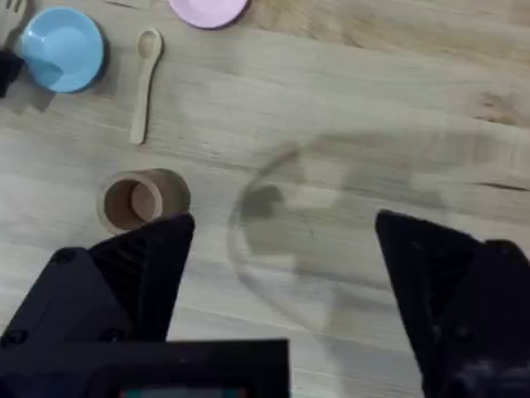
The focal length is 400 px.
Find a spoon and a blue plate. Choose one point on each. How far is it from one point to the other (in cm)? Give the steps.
Spoon: pixel (149, 43), depth: about 38.6 cm
Blue plate: pixel (61, 38), depth: about 38.6 cm
Gap across the image: about 8.5 cm
Depth gap = 38.6 - 38.6 = 0.0 cm
Distance = sqrt(gap across the image^2 + depth gap^2) = sqrt(8.5^2 + 0.0^2) = 8.5 cm
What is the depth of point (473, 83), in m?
0.38
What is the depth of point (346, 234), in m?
0.39
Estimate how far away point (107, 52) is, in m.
0.39
